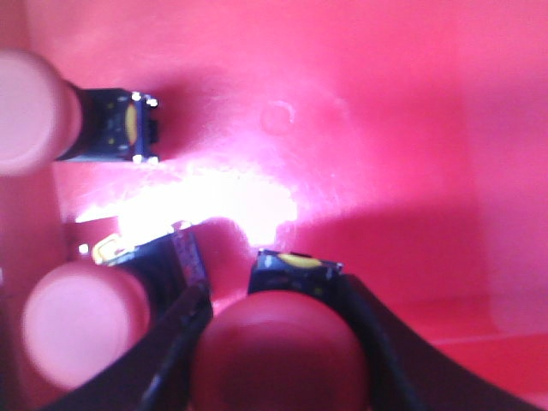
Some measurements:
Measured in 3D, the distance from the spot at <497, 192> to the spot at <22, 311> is 21 cm.
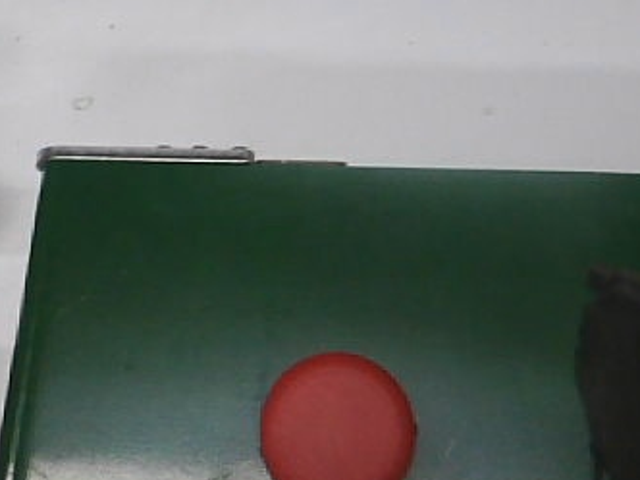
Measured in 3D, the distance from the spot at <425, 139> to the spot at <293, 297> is 12 cm.
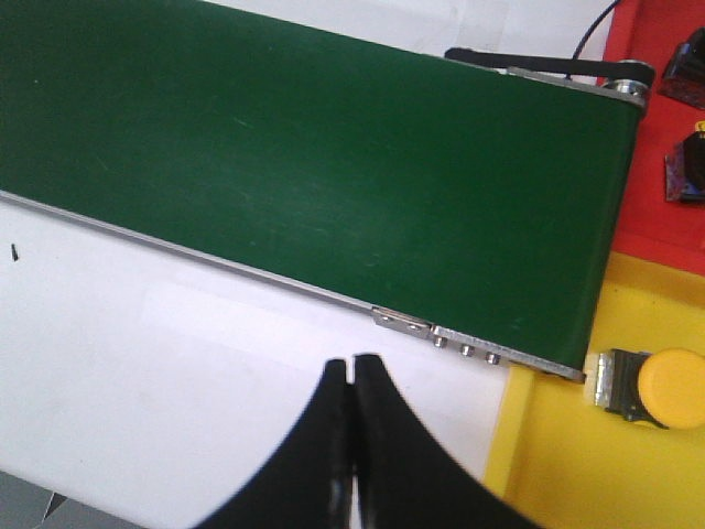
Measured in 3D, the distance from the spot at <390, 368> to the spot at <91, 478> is 20 cm.
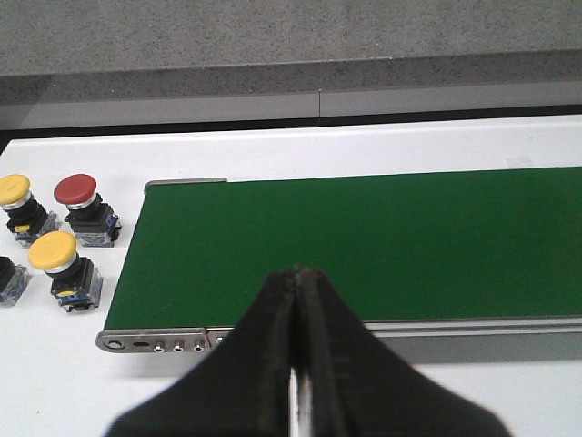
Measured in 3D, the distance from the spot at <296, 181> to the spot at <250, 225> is 7 cm.
